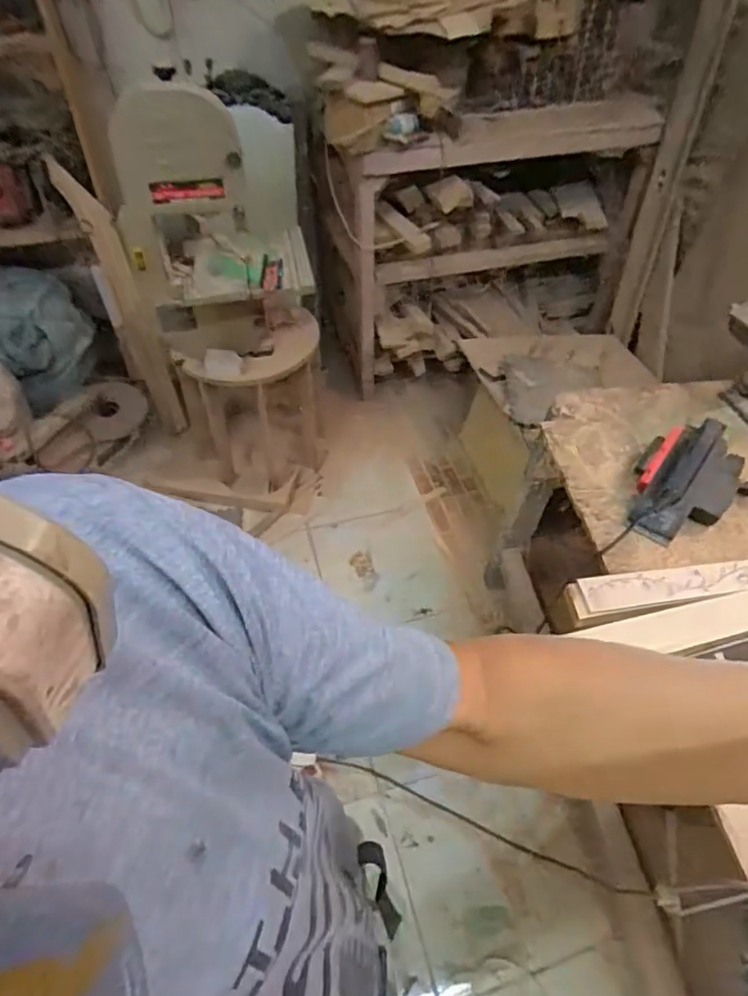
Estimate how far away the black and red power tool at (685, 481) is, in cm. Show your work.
Opposite edges: (673, 429), (673, 540)
Real span parallel to the image plane: about 18.4 cm
Span in the image = 540 - 429 = 111 px
Focal length: about 570 px
Distance = focal length * real span / span in the image = 570 * 18.4 / 111 = 94.5 cm
